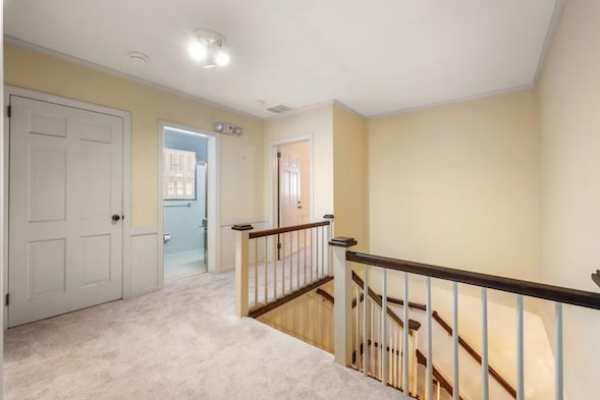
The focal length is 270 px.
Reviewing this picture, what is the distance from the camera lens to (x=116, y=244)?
3.01 m

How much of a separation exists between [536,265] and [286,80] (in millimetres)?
3735

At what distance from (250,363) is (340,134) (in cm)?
309

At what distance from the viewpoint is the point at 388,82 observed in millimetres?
3191

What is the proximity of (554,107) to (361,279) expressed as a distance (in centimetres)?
292

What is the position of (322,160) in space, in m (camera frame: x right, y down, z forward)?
(0.33, -0.57, 3.86)

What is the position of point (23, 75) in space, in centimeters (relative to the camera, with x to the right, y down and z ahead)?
(-245, -110, 248)

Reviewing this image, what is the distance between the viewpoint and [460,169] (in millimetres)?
3636

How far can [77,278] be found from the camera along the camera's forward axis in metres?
2.77

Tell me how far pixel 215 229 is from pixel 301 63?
2532 mm

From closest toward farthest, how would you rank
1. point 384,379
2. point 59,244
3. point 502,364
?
1. point 384,379
2. point 59,244
3. point 502,364

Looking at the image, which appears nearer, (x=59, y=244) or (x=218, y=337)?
(x=218, y=337)

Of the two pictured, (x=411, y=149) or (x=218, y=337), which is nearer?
(x=218, y=337)

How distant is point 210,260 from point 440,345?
366 cm

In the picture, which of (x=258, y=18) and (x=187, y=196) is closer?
(x=258, y=18)

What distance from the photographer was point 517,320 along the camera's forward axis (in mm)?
1265

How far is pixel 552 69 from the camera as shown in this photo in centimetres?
228

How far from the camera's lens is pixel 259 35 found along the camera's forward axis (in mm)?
2309

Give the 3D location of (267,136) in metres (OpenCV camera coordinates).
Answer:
(-0.55, -1.08, 4.62)

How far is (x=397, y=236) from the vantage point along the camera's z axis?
418 cm

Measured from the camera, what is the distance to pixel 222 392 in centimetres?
163

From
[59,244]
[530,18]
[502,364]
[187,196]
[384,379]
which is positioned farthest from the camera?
[187,196]

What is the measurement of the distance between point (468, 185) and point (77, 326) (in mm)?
4632
